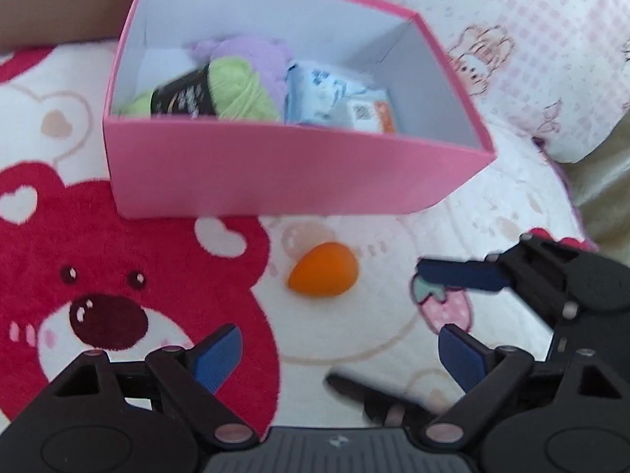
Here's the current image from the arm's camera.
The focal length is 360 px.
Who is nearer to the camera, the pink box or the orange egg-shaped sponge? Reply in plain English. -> It looks like the pink box is nearer.
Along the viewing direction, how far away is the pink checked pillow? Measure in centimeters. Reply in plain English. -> It's roughly 39.5 centimetres from the lens.
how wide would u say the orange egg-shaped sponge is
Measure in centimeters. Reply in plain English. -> Around 4.9 centimetres across.
